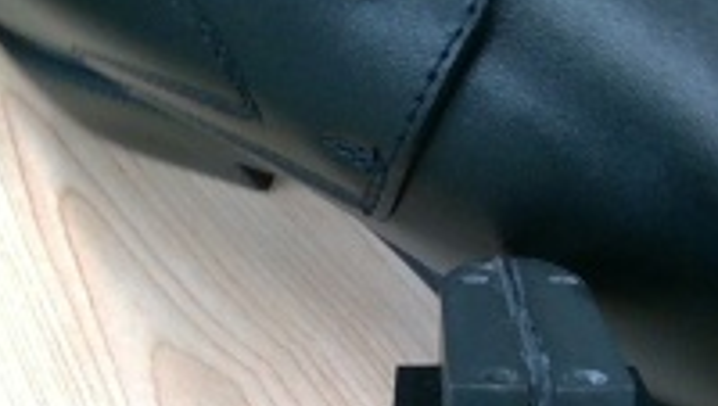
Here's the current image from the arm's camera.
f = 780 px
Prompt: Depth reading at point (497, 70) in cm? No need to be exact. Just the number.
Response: 10

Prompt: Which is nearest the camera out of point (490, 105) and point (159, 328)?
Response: point (490, 105)

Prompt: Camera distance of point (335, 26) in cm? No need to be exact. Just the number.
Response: 11

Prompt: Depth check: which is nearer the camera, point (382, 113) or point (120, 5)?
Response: point (382, 113)

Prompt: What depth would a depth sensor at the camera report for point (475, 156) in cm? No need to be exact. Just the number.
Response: 10

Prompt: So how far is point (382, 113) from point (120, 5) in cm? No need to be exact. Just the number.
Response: 5

